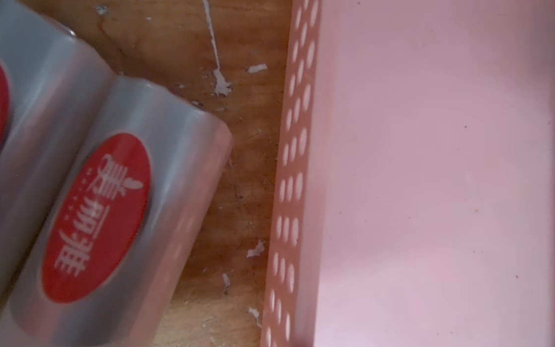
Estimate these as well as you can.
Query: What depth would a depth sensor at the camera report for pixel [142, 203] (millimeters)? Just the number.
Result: 109
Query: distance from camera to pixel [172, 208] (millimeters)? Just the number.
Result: 114
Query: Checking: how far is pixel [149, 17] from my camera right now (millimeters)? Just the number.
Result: 161
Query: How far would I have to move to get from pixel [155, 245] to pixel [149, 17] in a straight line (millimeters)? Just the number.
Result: 104
